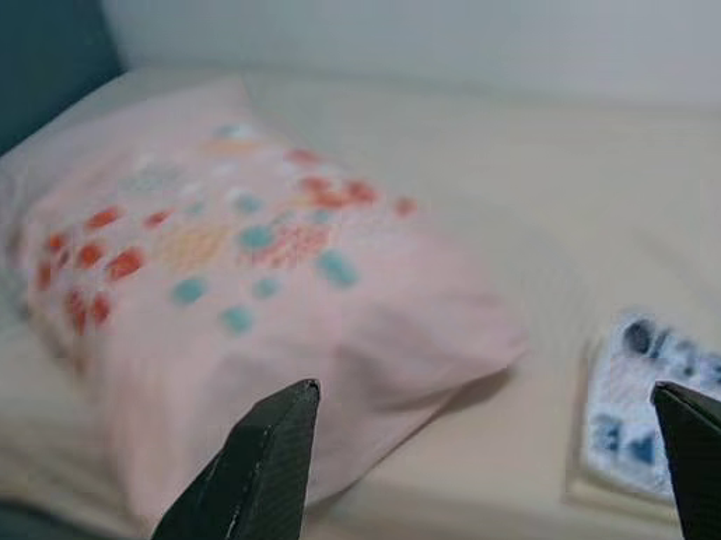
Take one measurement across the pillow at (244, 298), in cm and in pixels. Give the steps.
True size ≈ 32.1 cm
Edges: (98, 405), (386, 196)
Size in the image = √((386 - 98)² + (405 - 196)²) = 356 px
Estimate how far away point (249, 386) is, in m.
0.420
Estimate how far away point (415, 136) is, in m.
0.943
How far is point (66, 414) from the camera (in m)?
0.569
